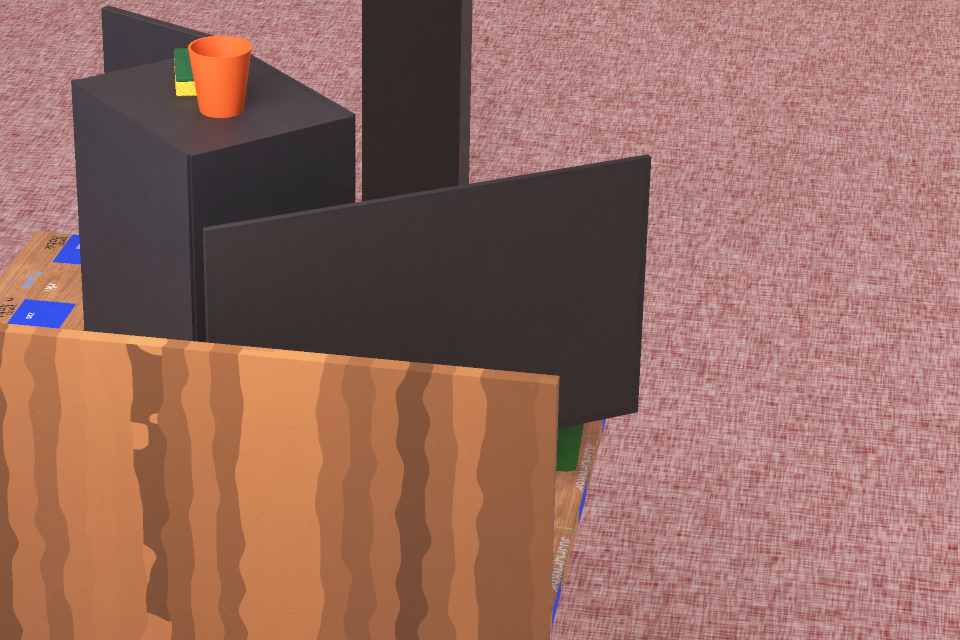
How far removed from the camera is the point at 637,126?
242.48 inches

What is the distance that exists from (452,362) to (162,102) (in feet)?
1.542

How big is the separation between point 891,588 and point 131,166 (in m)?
1.767

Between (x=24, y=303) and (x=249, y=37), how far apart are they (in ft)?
9.865

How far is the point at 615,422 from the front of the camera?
4.864m

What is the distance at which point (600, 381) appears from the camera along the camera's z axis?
126.38 inches

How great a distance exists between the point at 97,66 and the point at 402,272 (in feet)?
11.689

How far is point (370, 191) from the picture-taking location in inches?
216.56

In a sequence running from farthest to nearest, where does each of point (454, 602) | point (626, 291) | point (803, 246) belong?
point (803, 246)
point (626, 291)
point (454, 602)

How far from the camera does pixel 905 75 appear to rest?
649.1 centimetres

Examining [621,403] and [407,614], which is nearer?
[407,614]

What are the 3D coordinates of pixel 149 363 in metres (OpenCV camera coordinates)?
(-0.356, 0.047, 2.837)

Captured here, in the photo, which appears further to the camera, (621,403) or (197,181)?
(621,403)

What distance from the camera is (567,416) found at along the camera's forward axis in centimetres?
321.1

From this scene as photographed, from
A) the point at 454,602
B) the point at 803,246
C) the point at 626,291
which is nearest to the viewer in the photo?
the point at 454,602

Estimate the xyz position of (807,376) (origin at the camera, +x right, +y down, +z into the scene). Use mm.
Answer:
(628, 108, 5044)

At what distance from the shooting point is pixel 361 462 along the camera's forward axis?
2.847 m

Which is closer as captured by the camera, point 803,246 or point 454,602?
point 454,602

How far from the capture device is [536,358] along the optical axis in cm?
315.4

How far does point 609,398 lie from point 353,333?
14.64 inches

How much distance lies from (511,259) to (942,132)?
327.8 cm

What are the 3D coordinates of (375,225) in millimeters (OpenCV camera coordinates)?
(-118, -107, 2981)

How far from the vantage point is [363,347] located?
3.043m
